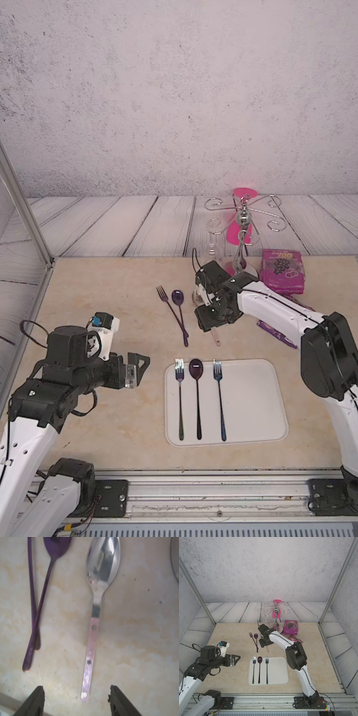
What offset, measured in the gripper's frame, separates the fingertips from the pink-handled spoon near (92, 628)? Report lengths in metres. Use signs: + is right and up and forward. -> 0.013, 0.017, 0.067
